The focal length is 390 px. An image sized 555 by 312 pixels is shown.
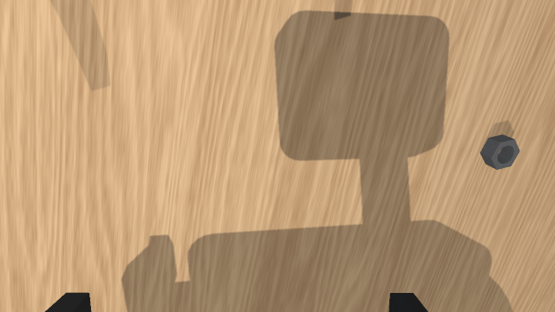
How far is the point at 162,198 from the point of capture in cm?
17.7

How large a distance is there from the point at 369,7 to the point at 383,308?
0.573 feet

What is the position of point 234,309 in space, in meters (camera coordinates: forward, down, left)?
(0.211, 0.082, 0.023)

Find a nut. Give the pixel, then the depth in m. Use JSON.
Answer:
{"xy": [504, 155], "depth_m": 0.218}

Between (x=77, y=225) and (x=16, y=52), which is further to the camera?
(x=77, y=225)

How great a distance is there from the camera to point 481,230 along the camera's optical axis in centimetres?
24.0

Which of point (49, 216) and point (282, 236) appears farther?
point (282, 236)

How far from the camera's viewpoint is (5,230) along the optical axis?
0.163 metres

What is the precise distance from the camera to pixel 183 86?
16.2 cm

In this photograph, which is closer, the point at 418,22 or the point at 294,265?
the point at 418,22

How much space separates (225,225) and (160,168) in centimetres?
4.3

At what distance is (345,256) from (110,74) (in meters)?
0.150

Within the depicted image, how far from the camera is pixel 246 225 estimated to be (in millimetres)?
194

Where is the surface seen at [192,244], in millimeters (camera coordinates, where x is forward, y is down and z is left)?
(190, 43, 41)

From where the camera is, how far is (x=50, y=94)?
150mm

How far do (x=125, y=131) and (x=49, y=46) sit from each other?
0.133ft

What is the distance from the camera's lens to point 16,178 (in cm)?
15.7

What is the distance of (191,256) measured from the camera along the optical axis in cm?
19.2
